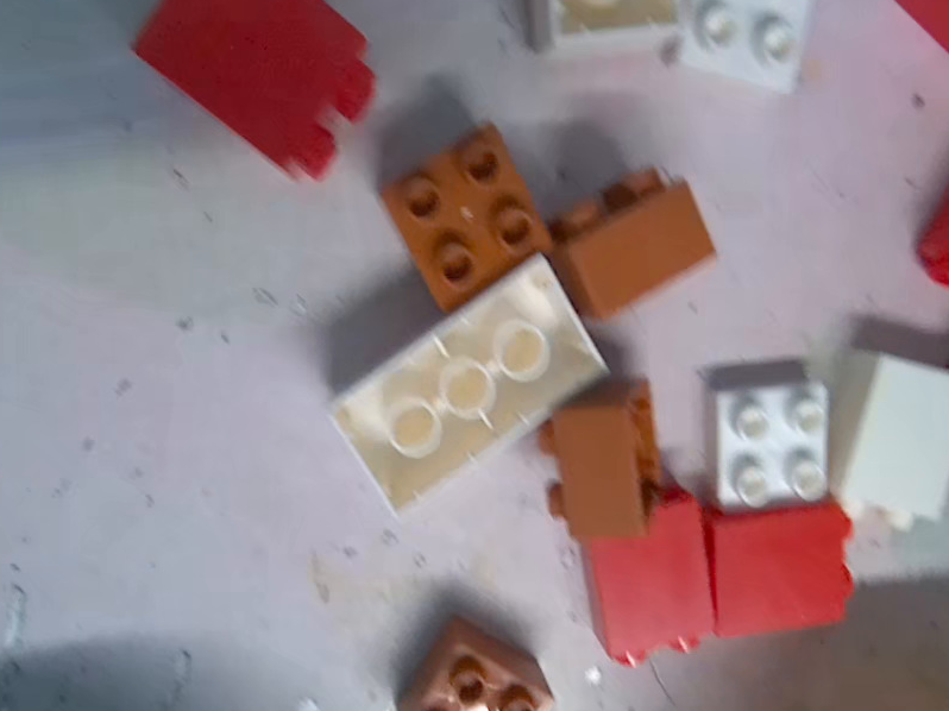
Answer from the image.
- If you stood opposite the camera facing the lens, which side is the small red lego at pixel (x=239, y=39) on, left or right?
- Right
- If the arm adds an item to the left end of the row formed by the small red lego at pixel (x=239, y=39) and the cream curved plastic brick at pixel (x=509, y=357), which one does it go next to, the small red lego at pixel (x=239, y=39) or the cream curved plastic brick at pixel (x=509, y=357)?
- The small red lego
